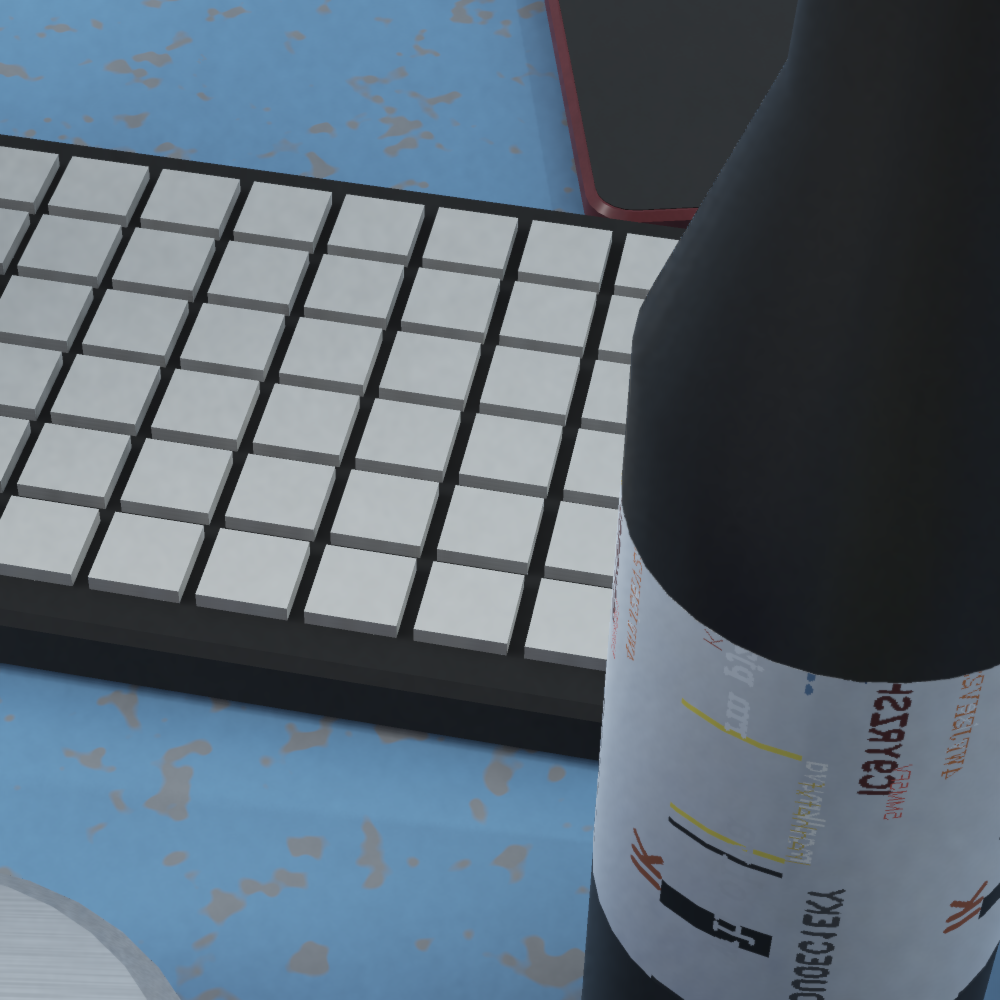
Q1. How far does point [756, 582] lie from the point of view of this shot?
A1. 290 mm.

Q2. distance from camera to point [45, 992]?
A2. 269 mm.

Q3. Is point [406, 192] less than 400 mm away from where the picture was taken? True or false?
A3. False.

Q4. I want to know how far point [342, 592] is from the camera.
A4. 436 mm.

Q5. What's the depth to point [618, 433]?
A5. 468 mm.

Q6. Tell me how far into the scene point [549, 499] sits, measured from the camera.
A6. 457 mm.

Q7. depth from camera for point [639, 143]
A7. 539 mm.

